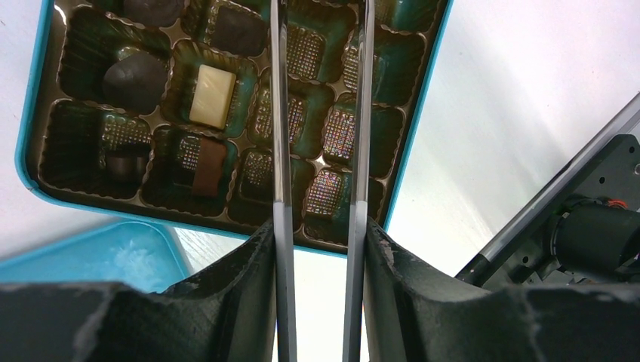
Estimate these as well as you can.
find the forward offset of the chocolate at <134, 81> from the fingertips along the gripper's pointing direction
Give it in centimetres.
Approx. 7.1 centimetres.
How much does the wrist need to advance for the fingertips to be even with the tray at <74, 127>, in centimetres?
About 4.1 centimetres along the axis.
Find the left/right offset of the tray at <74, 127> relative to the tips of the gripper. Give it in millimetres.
121 millimetres to the left, roughly.
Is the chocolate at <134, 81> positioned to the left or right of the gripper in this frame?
Going by the photo, left.
